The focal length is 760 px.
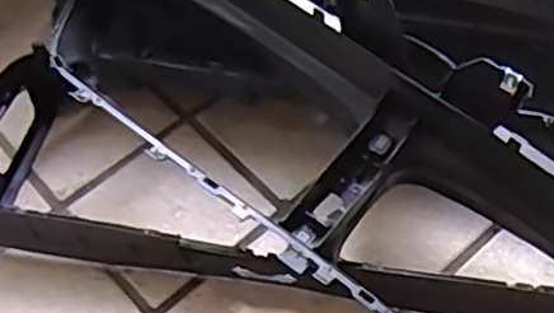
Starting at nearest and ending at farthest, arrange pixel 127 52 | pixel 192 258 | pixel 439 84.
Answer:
pixel 439 84 < pixel 192 258 < pixel 127 52

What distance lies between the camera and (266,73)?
107.8 centimetres

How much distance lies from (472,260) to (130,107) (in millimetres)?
527

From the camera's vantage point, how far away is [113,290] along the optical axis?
3.304 feet

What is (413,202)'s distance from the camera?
1007 mm

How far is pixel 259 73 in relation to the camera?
3.537ft

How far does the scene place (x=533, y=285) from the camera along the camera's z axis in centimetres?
82.0

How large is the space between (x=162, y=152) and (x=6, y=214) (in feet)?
0.87

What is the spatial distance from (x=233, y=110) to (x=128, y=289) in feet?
0.94

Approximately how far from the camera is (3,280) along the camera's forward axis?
106.3cm

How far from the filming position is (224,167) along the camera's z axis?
1.05 m

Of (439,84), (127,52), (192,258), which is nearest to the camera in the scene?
(439,84)

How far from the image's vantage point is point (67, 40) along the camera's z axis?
91.6 centimetres

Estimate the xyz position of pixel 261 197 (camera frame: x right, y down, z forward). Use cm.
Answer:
(-1.9, 5.5, 102.3)

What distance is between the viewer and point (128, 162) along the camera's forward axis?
110.3cm

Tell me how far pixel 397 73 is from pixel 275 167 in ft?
1.16

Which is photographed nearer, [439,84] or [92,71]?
[439,84]

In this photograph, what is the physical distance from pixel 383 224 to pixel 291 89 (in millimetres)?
243

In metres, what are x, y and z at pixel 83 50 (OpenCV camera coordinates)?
(-0.223, -0.124, 0.936)

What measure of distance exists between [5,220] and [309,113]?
422 millimetres

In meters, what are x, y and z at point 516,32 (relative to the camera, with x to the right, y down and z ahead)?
(0.309, -0.161, 0.955)

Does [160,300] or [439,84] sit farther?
[160,300]

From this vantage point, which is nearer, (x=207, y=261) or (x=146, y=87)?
(x=207, y=261)
